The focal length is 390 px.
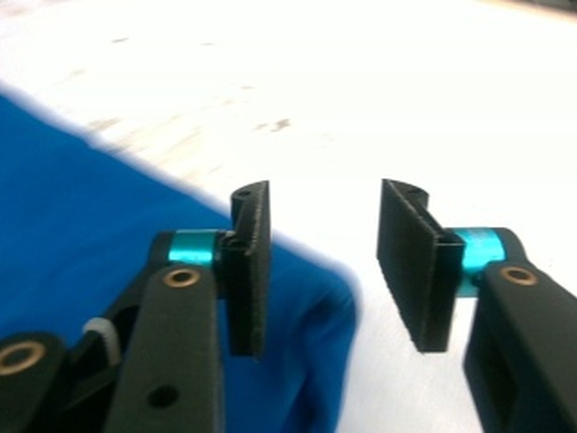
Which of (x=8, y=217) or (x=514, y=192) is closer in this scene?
(x=8, y=217)

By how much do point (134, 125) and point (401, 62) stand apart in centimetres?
20.8

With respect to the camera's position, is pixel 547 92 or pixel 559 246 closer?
pixel 559 246

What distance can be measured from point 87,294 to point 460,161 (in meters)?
0.214

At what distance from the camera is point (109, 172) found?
20.5 centimetres

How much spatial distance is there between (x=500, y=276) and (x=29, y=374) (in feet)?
0.251

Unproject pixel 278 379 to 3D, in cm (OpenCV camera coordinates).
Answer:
(-0.3, 5.7, 13.7)

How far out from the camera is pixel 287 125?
0.842 ft

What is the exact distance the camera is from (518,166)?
0.235 meters

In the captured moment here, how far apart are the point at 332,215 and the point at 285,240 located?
0.104 ft

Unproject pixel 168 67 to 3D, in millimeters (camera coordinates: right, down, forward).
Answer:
(-92, -115, 301)

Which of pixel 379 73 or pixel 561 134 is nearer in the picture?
pixel 561 134

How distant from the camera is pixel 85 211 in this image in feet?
0.628

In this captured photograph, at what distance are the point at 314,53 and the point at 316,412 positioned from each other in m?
0.272

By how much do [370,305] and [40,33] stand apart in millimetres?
361

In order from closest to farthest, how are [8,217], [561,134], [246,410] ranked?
[246,410] < [8,217] < [561,134]

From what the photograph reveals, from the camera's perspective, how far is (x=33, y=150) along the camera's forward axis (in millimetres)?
219

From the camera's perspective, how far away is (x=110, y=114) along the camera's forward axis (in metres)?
0.262

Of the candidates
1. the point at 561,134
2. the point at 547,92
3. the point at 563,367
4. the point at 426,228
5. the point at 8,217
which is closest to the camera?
the point at 563,367

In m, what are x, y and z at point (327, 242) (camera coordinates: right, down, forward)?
(0.019, 0.013, 0.196)

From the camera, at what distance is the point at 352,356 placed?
0.527 ft

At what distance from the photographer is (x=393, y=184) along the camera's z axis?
0.106 metres

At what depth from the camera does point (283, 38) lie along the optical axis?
0.332 meters
